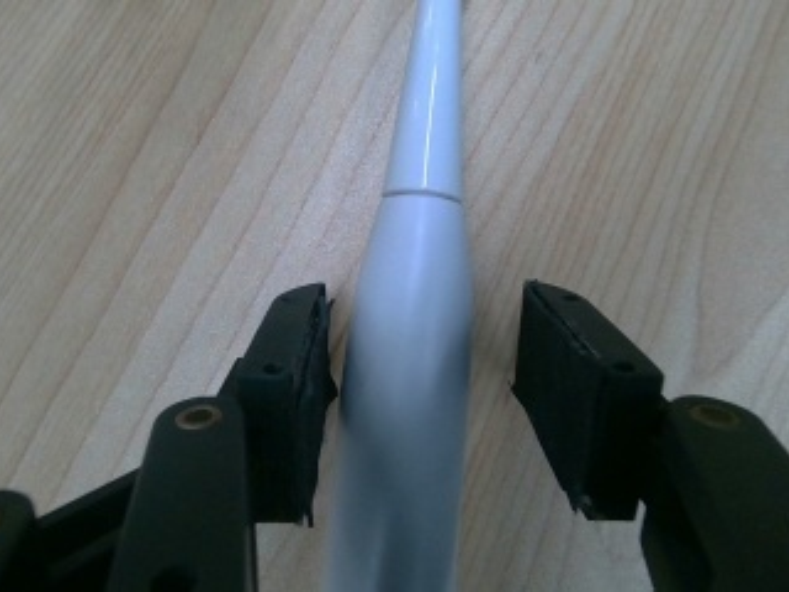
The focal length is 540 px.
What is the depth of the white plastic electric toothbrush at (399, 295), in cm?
9.3
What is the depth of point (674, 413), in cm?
6.7
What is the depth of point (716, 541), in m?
0.052
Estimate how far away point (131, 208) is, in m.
0.119
